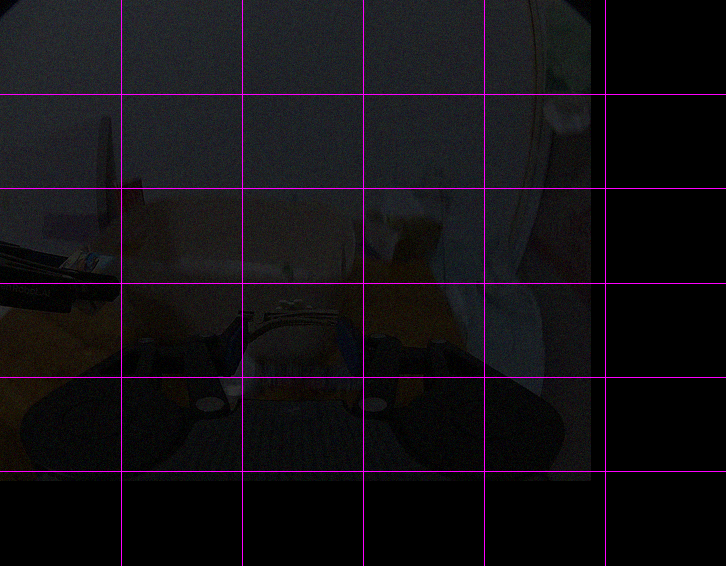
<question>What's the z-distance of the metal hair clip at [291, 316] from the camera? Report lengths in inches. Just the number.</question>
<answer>5.7</answer>
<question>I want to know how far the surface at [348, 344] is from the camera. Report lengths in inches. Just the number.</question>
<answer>4.2</answer>
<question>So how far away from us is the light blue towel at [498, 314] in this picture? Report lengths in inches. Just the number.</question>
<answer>17.6</answer>
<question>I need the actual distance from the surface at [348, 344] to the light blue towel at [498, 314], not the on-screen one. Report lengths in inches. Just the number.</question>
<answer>21.0</answer>
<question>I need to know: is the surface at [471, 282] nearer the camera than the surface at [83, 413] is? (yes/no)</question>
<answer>no</answer>
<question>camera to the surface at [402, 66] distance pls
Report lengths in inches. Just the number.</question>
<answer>18.6</answer>
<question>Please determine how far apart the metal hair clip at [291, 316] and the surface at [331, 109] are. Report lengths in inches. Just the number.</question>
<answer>21.9</answer>
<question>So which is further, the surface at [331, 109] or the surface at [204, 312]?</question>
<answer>surface at [331, 109]</answer>
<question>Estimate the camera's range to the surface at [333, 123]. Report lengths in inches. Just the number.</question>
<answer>22.3</answer>
